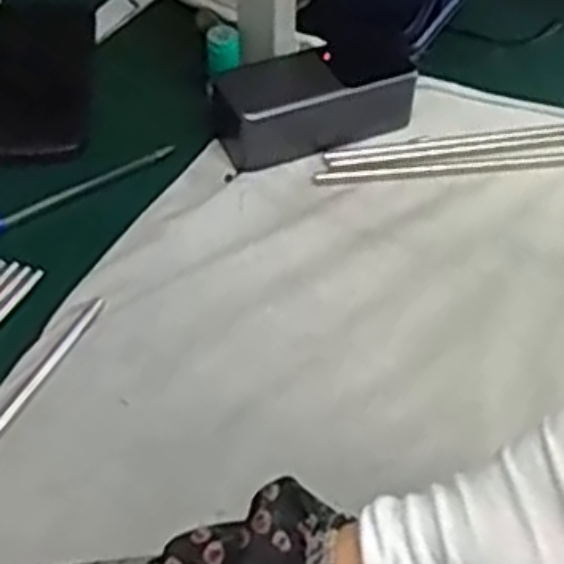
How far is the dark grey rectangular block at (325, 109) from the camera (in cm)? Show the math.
Edge pixels: (213, 129), (416, 71)
True size ≈ 14.0 cm
Size in the image = sqrt((416 - 213)^2 + (129 - 71)^2) = 211 px
Focal length ≈ 970 px
Depth = focal length * true size / size in the image = 970 * 14.0 / 211 = 64.4 cm
